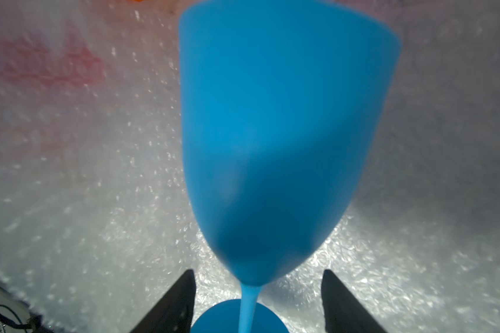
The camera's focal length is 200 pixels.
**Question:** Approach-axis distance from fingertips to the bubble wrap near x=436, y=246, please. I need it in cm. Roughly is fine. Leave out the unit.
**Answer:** 2

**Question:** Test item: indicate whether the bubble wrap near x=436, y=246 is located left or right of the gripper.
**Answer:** right

